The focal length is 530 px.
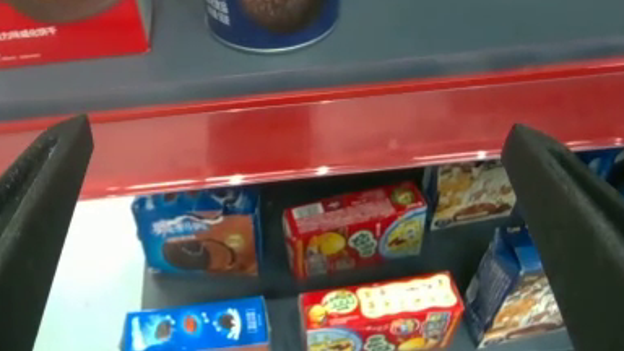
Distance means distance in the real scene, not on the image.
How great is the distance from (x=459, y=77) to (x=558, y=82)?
4.2 cm

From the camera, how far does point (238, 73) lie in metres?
0.226

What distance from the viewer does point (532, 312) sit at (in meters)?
0.505

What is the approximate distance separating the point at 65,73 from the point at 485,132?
7.38 inches

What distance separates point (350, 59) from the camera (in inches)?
9.16

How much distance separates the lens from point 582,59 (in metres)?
0.243

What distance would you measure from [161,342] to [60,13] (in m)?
0.331

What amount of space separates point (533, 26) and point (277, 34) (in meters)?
0.116

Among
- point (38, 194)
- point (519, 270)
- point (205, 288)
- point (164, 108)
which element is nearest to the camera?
point (38, 194)

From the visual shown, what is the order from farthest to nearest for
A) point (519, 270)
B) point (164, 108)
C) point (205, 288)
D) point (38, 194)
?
point (205, 288) > point (519, 270) > point (164, 108) > point (38, 194)

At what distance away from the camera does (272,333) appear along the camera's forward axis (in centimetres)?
53.8

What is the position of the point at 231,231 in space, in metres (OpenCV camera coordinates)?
(-0.083, 0.057, 0.541)

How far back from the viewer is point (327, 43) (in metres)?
0.240

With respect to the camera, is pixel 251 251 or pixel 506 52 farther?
pixel 251 251

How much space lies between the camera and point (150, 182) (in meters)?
0.230

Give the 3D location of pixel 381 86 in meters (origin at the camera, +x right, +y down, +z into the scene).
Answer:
(0.028, -0.037, 0.229)

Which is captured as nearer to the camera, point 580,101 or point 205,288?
point 580,101

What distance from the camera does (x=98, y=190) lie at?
0.230 metres

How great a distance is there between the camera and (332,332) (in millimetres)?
481

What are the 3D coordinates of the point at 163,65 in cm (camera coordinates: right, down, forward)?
(-6.6, -4.9, 22.9)

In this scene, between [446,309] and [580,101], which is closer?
[580,101]

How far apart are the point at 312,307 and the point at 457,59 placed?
0.308m
